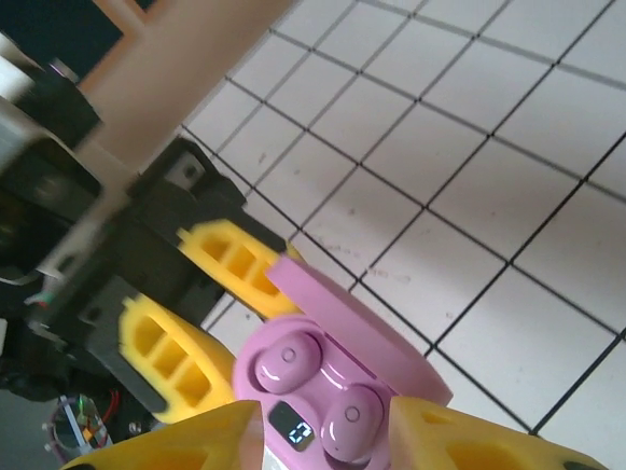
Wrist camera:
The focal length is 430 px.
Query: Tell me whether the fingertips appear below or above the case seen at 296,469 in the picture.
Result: above
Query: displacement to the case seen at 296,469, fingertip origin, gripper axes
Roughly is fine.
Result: left 0.01 m / down 0.04 m / forward 0.02 m
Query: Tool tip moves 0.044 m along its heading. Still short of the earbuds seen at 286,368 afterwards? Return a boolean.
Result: false
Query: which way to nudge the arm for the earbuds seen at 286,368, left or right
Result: left
